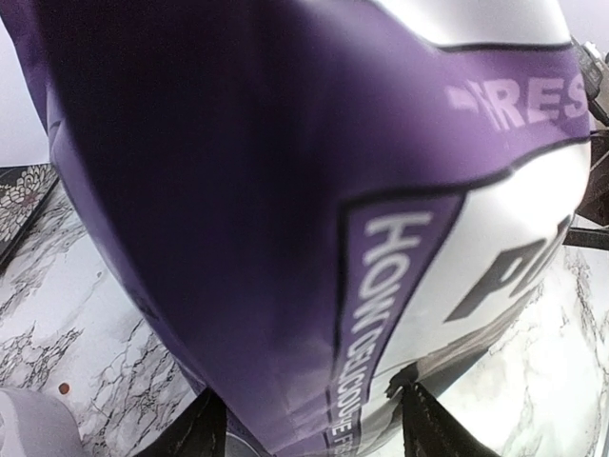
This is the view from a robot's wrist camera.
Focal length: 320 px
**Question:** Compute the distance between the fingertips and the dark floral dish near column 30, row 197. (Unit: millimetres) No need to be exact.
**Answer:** 416 mm

